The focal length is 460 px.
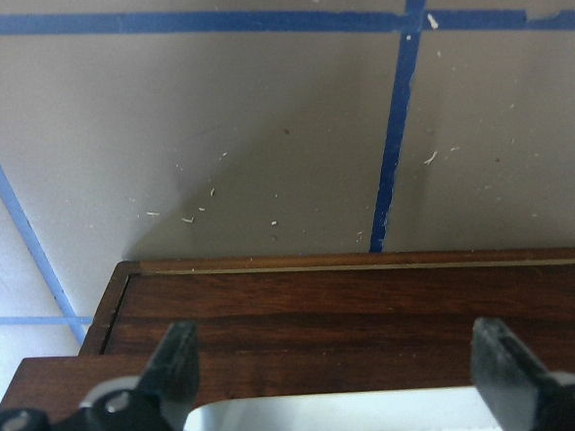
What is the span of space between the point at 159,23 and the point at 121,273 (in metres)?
0.173

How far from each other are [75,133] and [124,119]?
3.2cm

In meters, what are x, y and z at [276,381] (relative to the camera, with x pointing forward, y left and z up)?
(0.253, 0.006, -0.091)

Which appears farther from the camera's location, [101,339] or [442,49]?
[101,339]

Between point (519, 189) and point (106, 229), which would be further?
point (106, 229)

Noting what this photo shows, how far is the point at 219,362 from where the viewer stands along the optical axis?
264 millimetres

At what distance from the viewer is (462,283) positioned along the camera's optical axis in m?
0.300

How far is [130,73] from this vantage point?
0.241 m

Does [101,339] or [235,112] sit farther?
[101,339]

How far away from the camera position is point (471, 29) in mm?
223

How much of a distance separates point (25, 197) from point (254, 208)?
0.477 feet

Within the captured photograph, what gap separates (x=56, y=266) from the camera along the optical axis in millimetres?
338

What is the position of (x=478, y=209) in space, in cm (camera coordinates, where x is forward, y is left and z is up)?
(29.7, -12.5, 0.4)

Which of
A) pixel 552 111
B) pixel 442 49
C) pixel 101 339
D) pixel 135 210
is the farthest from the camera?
pixel 135 210

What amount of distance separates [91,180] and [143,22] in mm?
109

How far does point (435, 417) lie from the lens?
0.189 meters

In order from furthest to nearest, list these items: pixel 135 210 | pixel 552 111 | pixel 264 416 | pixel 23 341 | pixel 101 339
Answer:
pixel 23 341
pixel 135 210
pixel 101 339
pixel 552 111
pixel 264 416

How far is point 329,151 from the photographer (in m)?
0.270

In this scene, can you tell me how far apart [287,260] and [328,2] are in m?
0.170

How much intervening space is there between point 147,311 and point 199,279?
39 mm

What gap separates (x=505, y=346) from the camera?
11.9 cm

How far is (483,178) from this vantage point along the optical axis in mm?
281

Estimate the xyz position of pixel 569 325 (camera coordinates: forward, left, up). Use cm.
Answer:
(27.4, -17.2, -6.7)
